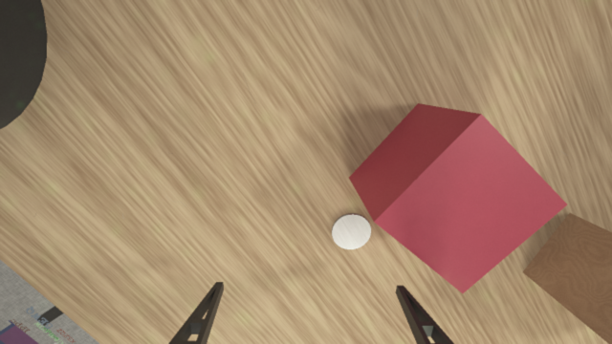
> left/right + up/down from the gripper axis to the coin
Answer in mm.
23mm to the right and 11mm up.
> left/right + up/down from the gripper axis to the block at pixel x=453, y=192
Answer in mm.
48mm to the right and 53mm up.
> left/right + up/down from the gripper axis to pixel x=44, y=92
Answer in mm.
120mm to the left and 84mm up.
